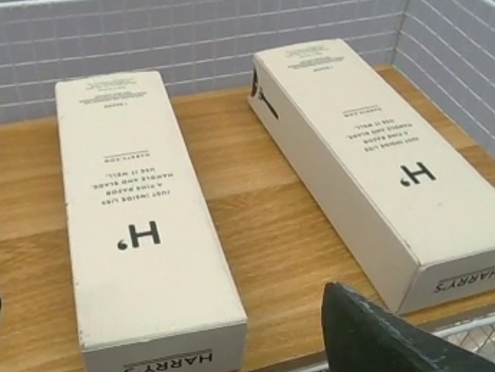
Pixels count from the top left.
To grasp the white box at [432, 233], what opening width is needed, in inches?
My estimate is 2.6 inches.
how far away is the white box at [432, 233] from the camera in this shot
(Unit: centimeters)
21.4 centimeters, roughly.
